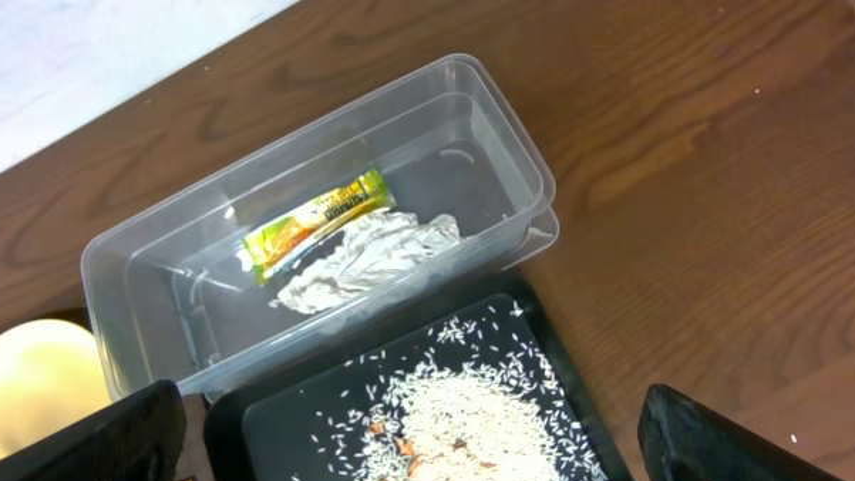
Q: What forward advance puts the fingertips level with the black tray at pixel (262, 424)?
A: 211 millimetres
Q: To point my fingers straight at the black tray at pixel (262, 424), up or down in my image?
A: down
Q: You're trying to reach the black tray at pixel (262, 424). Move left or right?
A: left
